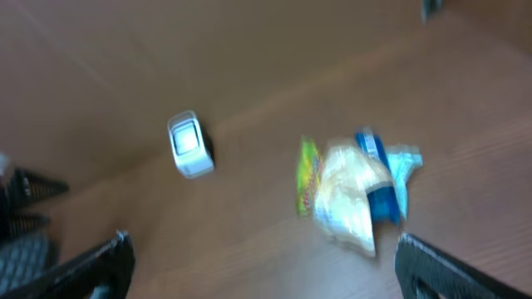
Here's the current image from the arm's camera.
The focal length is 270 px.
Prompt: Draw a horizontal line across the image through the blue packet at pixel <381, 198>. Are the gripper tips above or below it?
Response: Below.

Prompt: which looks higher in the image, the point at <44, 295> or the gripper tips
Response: The gripper tips.

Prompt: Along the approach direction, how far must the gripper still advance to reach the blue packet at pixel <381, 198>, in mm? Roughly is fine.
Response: Approx. 294 millimeters.

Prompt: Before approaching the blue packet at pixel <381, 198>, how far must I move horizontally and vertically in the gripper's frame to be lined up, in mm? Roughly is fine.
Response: 190 millimeters to the right / 185 millimeters down.

